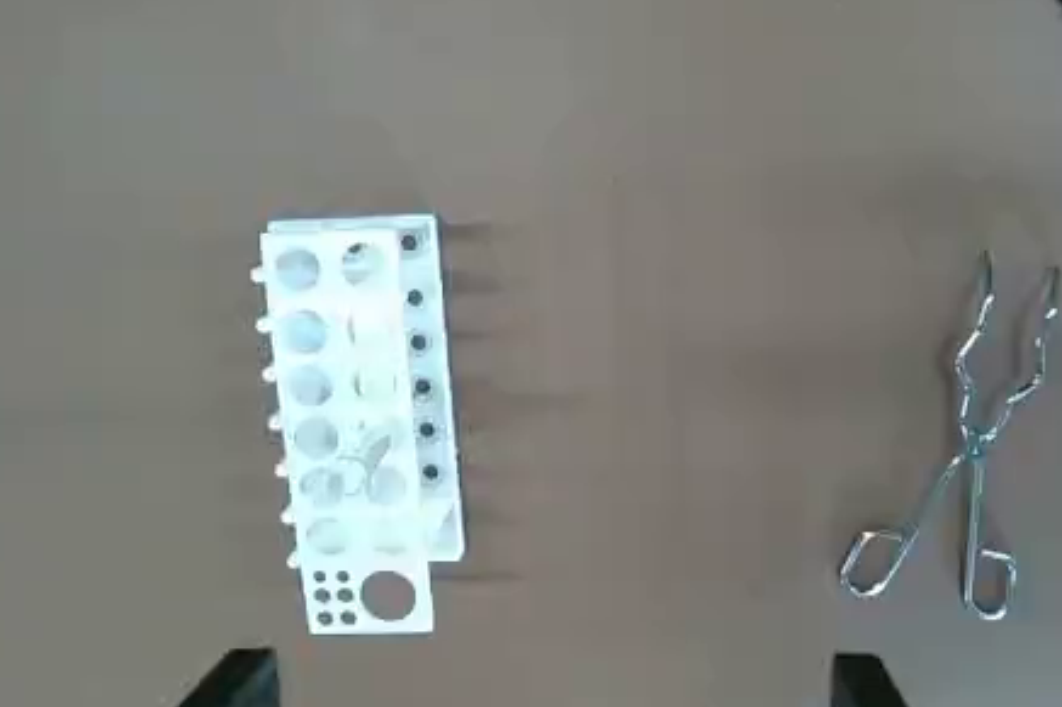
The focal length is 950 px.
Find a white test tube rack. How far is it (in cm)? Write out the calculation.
Pixel: (363, 421)
Endpoints: (343, 219), (379, 633)
Apparent size = √((379 - 343)² + (633 - 219)²) = 416 px
Real size ≈ 22.7 cm
Depth = focal length × real size / apparent size = 950 × 22.7 / 416 = 51.8 cm
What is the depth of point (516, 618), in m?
0.622
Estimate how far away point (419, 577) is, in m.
0.516
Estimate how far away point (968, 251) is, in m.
0.555
